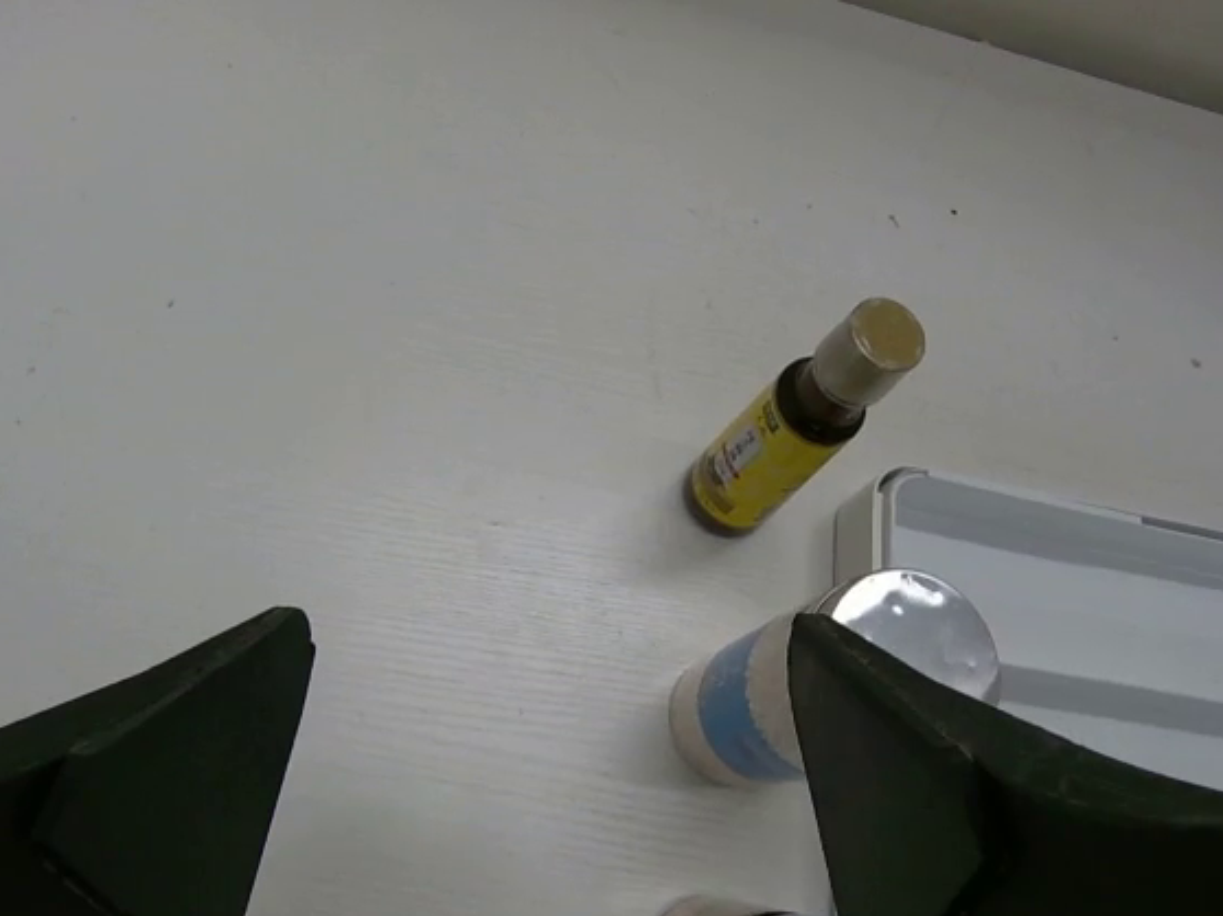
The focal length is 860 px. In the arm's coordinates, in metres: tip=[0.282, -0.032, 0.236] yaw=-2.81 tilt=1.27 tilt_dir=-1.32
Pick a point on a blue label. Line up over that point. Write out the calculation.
Blue label: pixel (726, 717)
Where the gripper would land: (437, 769)
Offset right in the image ≈ 0.099 m
Offset up in the image ≈ 0.014 m
Image right, in the arm's axes = (cos(yaw), sin(yaw)) = (cos(-2.81), sin(-2.81)) = (-0.946, -0.326)
Image up, in the arm's axes = (-sin(yaw), cos(yaw)) = (0.326, -0.946)
Move = offset right × image right + offset up × image up = 0.099 × (-0.946, -0.326) + 0.014 × (0.326, -0.946) = (-0.089, -0.046) m
New position = tip + move = (0.282, -0.032) + (-0.089, -0.046) = (0.193, -0.078) m
Distance to move = √((-0.089)² + (-0.046)²) = 0.100 m
Lined up already (within 0.02 m)? 0.100 ≥ 0.02, so no
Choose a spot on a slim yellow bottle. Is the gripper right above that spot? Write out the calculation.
Slim yellow bottle: pixel (807, 415)
Where the gripper would land: (437, 769)
Offset right in the image ≈ 0.118 m
Offset up in the image ≈ 0.117 m
Image right, in the arm's axes = (cos(yaw), sin(yaw)) = (cos(-2.81), sin(-2.81)) = (-0.946, -0.326)
Image up, in the arm's axes = (-sin(yaw), cos(yaw)) = (0.326, -0.946)
Move = offset right × image right + offset up × image up = 0.118 × (-0.946, -0.326) + 0.117 × (0.326, -0.946) = (-0.073, -0.149) m
New position = tip + move = (0.282, -0.032) + (-0.073, -0.149) = (0.209, -0.181) m
Distance to move = √((-0.073)² + (-0.149)²) = 0.166 m
Lined up (within 0.02 m)? 0.166 ≥ 0.02, so no
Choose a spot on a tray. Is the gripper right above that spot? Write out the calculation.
Tray: pixel (1145, 630)
Where the gripper would land: (437, 769)
Offset right in the image ≈ 0.355 m
Offset up in the image ≈ 0.076 m
Image right, in the arm's axes = (cos(yaw), sin(yaw)) = (cos(-2.81), sin(-2.81)) = (-0.946, -0.326)
Image up, in the arm's axes = (-sin(yaw), cos(yaw)) = (0.326, -0.946)
Move = offset right × image right + offset up × image up = 0.355 × (-0.946, -0.326) + 0.076 × (0.326, -0.946) = (-0.311, -0.188) m
New position = tip + move = (0.282, -0.032) + (-0.311, -0.188) = (-0.029, -0.220) m
Distance to move = √((-0.311)² + (-0.188)²) = 0.363 m
Lined up (within 0.02 m)? 0.363 ≥ 0.02, so no
